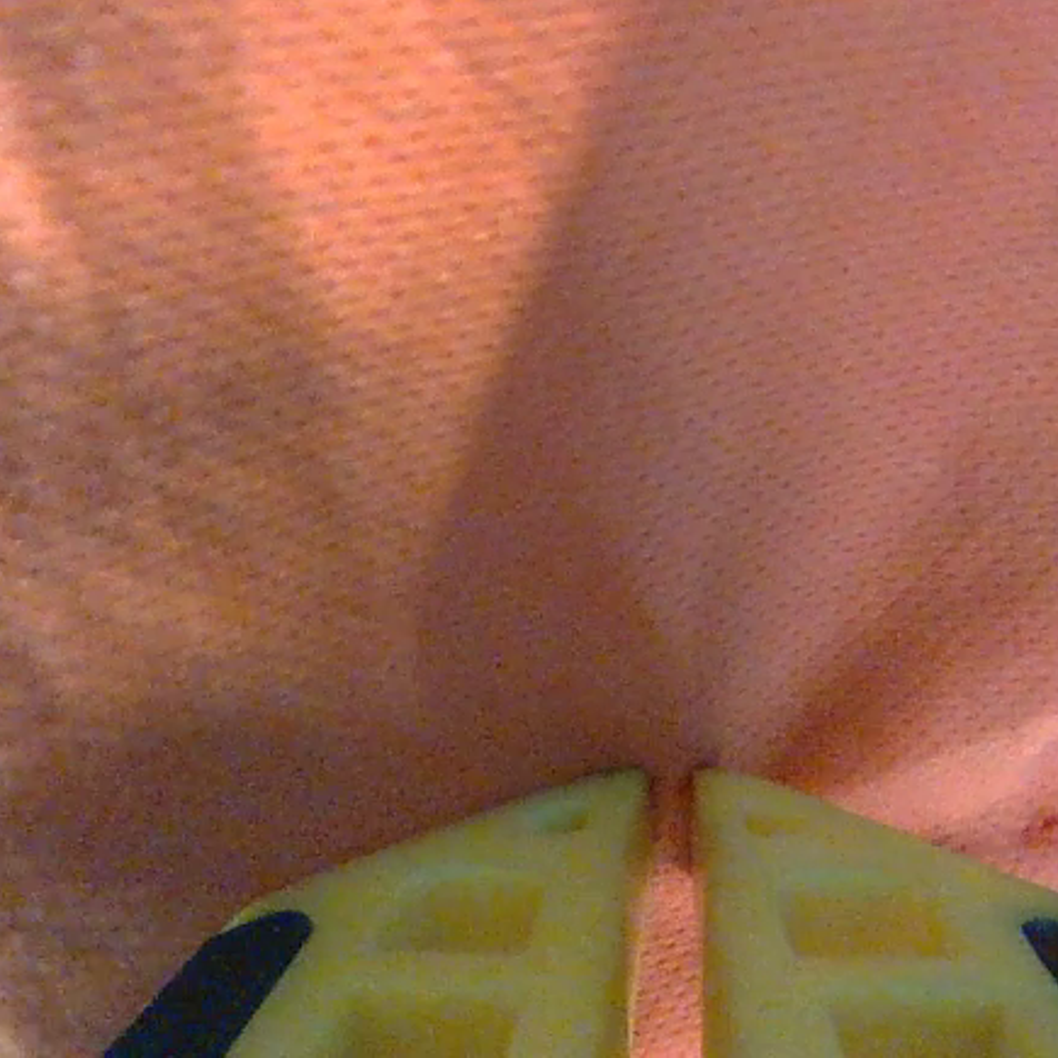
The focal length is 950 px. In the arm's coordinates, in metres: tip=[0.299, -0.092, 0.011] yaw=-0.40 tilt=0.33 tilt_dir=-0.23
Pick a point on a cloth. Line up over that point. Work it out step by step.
Cloth: at (485, 346)
Going straight down, the gripper lands at: (662, 820)
Offset right in the image ≈ -0.013 m
Offset up in the image ≈ 0.050 m
Image right, in the arm's axes = (cos(yaw), sin(yaw)) = (cos(-0.40), sin(-0.40)) = (0.921, -0.389)
Image up, in the arm's axes = (-sin(yaw), cos(yaw)) = (0.389, 0.921)
Move = offset right × image right + offset up × image up = -0.013 × (0.921, -0.389) + 0.050 × (0.389, 0.921) = (0.007, 0.051) m
Target = tip + move = (0.299, -0.092) + (0.007, 0.051) = (0.306, -0.041) m
Length of the move = √(0.007² + 0.051²) = 0.051 m
Lined up already (within 0.02 m)? 0.051 ≥ 0.02, so no
